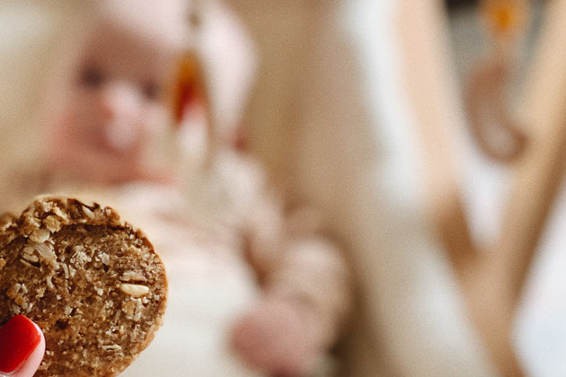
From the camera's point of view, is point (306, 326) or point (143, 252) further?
point (306, 326)

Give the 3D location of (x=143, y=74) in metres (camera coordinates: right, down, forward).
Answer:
(-0.15, -0.12, 0.83)

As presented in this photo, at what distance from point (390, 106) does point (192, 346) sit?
50 cm

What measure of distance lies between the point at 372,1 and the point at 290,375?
540 mm

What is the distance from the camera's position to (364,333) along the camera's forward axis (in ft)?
2.48

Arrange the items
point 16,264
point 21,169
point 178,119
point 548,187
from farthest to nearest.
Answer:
point 21,169
point 548,187
point 178,119
point 16,264

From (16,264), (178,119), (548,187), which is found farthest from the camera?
(548,187)

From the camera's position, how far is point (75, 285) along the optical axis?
20cm

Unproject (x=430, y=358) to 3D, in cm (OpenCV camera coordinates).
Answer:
(12, 14, 65)

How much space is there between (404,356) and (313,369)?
0.28 ft

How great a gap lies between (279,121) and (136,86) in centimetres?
26

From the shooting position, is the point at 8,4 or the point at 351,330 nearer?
the point at 351,330

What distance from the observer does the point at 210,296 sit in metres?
0.52

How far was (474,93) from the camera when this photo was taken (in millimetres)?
733

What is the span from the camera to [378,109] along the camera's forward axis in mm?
861

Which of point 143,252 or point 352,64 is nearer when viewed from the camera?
point 143,252

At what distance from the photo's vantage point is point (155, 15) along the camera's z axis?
84 centimetres

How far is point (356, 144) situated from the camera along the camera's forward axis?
0.87 meters

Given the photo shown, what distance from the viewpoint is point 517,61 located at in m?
1.40

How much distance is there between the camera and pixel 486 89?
72 centimetres

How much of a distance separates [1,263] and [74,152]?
0.67m

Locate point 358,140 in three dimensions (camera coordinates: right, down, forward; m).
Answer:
(0.08, -0.05, 0.86)

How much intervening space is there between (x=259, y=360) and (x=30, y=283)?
36 centimetres
